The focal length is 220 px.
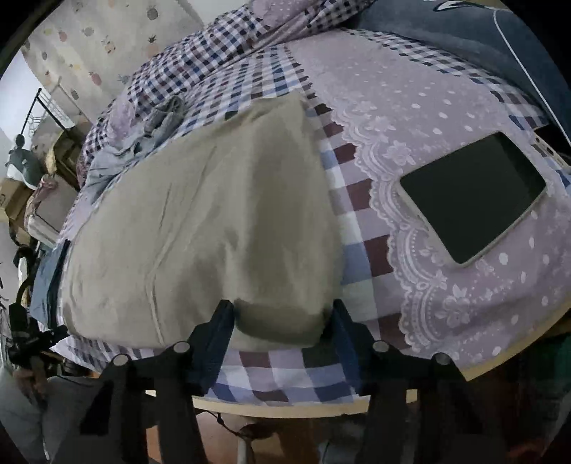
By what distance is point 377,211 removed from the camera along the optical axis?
0.14m

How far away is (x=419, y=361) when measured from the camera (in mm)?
61

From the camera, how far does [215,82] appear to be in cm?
49.2

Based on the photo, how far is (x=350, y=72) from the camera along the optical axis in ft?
0.93

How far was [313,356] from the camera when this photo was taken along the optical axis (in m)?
0.12

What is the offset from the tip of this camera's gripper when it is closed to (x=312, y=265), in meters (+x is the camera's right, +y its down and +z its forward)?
(0.017, -0.026, 0.001)

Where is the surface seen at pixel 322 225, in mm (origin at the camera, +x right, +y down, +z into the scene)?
(27, -14, 141)

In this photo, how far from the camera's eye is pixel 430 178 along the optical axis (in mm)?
130

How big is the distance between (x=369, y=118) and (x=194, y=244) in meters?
0.20

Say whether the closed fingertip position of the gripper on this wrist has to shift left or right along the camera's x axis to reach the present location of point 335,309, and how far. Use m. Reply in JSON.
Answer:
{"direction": "right", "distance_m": 0.026}

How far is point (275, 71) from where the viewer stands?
38.2 cm

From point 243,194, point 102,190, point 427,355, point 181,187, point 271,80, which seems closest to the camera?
point 427,355

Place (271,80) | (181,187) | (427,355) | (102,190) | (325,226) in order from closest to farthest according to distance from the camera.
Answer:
1. (427,355)
2. (325,226)
3. (181,187)
4. (271,80)
5. (102,190)

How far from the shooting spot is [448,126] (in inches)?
5.58

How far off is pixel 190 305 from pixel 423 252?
0.17 metres

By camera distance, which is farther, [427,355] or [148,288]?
[148,288]

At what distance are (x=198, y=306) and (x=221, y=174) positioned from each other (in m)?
0.12

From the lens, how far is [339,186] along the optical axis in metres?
0.16

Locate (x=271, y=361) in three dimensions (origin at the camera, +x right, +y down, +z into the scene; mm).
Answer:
(-7, 74, 131)

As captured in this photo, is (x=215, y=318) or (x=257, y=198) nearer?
(x=215, y=318)

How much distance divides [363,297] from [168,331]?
153mm

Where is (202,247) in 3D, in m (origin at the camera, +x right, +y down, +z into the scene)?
(-0.062, 0.000, 0.166)

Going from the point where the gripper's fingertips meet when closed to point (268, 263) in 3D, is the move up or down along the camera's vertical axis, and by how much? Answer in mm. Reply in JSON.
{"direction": "up", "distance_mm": 27}

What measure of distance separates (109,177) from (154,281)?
1.944 ft

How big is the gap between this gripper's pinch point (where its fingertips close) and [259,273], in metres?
0.03

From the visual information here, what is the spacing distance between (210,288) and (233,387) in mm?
82
